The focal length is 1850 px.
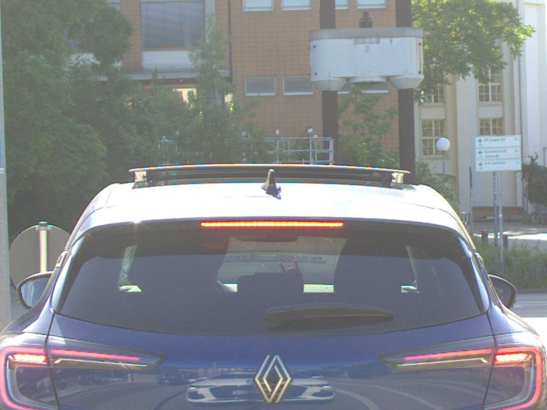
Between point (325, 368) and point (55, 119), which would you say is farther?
point (55, 119)

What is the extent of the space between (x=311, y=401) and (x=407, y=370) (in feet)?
0.90

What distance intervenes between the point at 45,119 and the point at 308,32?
2643 centimetres

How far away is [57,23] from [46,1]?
85 cm

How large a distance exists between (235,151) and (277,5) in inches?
1547

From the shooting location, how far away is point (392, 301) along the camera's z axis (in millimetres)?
5124

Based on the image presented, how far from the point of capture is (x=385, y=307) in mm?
4998

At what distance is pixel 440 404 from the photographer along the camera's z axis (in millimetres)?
4887

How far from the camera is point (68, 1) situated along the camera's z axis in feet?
179

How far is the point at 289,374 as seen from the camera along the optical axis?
16.4ft

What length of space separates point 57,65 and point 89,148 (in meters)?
2.55

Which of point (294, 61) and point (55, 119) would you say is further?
point (294, 61)

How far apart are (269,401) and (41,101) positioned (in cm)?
4842

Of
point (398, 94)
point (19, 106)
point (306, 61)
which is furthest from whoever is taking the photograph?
point (306, 61)

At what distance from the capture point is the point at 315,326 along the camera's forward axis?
16.1 ft

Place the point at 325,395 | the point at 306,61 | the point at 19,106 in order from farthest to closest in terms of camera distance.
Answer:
the point at 306,61 > the point at 19,106 > the point at 325,395

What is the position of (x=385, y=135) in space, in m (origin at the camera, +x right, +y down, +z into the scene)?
(4.03, -2.49, 66.83)

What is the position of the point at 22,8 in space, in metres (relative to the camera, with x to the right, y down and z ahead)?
(-8.39, -6.55, 62.45)

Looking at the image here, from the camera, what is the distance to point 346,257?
5021 mm

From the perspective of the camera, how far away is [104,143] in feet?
179

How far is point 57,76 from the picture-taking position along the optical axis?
5287cm

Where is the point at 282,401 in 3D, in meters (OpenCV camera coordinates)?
(0.02, 0.51, 4.80)

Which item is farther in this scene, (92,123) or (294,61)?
(294,61)
